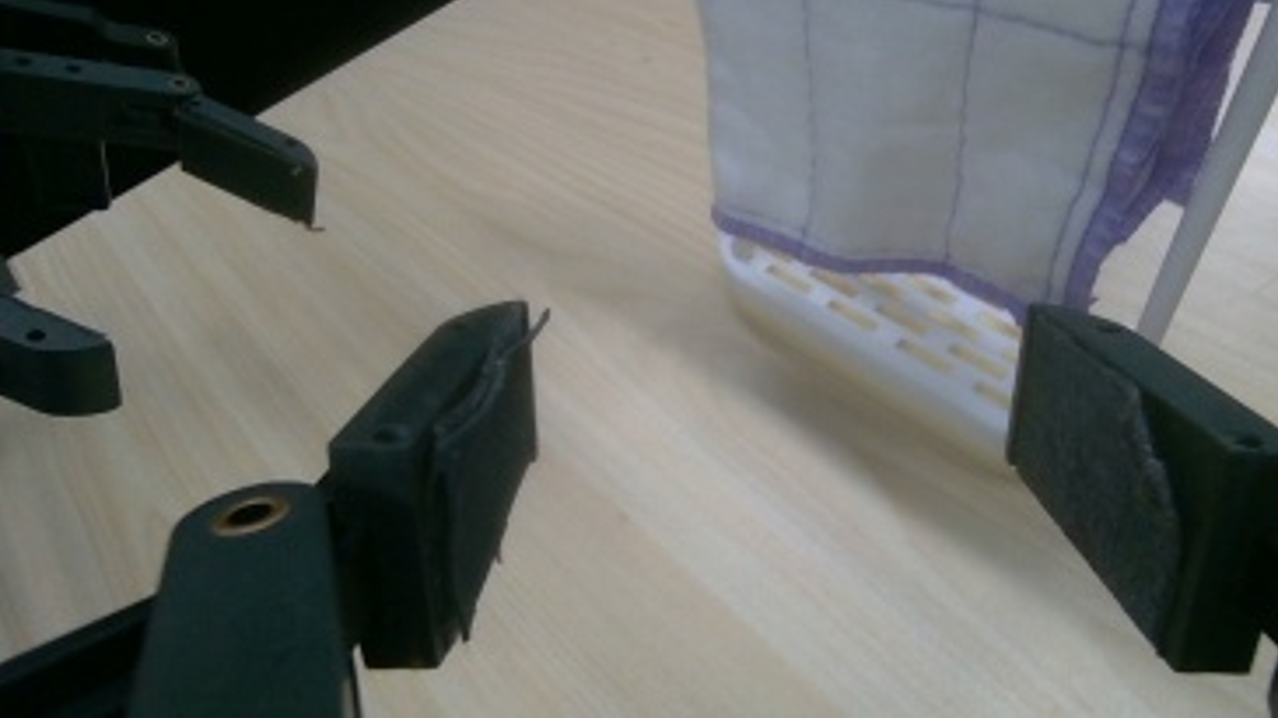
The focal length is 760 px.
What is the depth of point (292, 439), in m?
0.309
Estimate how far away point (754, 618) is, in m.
0.233
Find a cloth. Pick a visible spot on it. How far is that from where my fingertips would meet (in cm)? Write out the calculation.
Where the fingertips would meet: at (762, 342), depth ~ 11.2 cm
Cloth: at (975, 26), depth ~ 16.5 cm
Ahead = object depth - fingertip depth = 16.5 - 11.2 = 5.3 cm
Right of the fingertips ~ 5.1 cm
Down from the fingertips ~ -6.6 cm
Distance = sqrt(ahead**2 + right**2 + down**2) = sqrt(5.3**2 + 5.1**2 + (-6.6)**2) = 9.9 cm
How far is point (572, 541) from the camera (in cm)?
26.0
